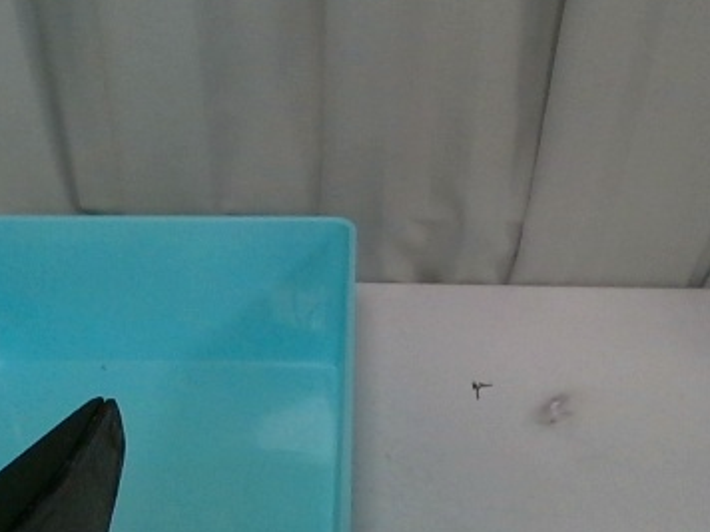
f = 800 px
From where the picture was taken, the point at <501, 186> is about 0.513 metres away.
The z-distance from the camera to the point at <214, 447> is 0.441 metres.
The real-world distance between the point at <214, 447> and the point at <685, 72> is approximately 0.341 metres.
The depth of the point at <266, 130> is 0.491 metres.
From the lens, the point at <278, 277> is about 0.464 metres away.
Along the camera's viewing axis, the point at <328, 128> is 0.481 metres out.
The estimated depth of the point at <685, 72> from the camera is 0.452 metres.
